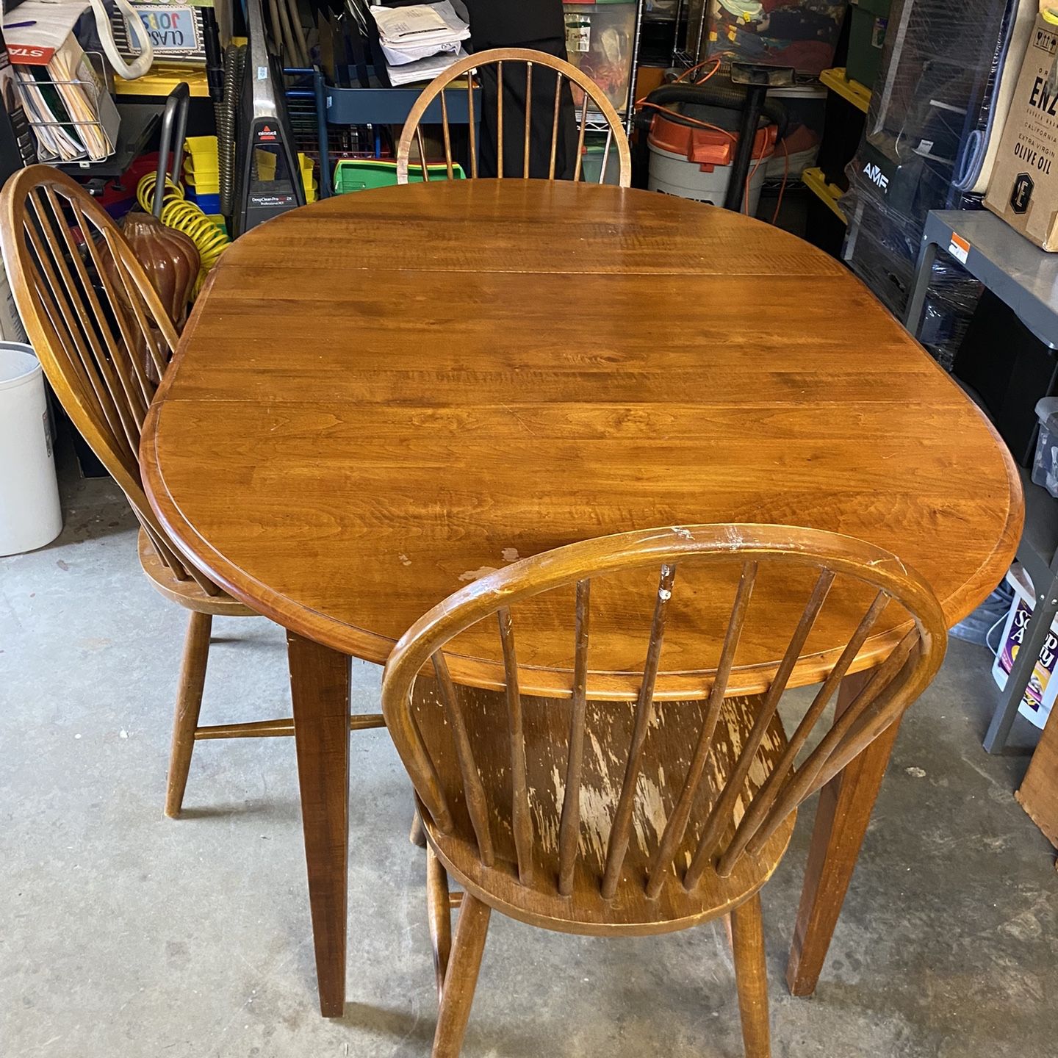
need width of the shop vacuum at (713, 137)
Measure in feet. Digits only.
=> 1.6
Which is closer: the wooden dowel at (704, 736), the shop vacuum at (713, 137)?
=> wooden dowel
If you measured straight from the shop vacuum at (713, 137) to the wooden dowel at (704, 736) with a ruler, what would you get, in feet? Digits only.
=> 8.0
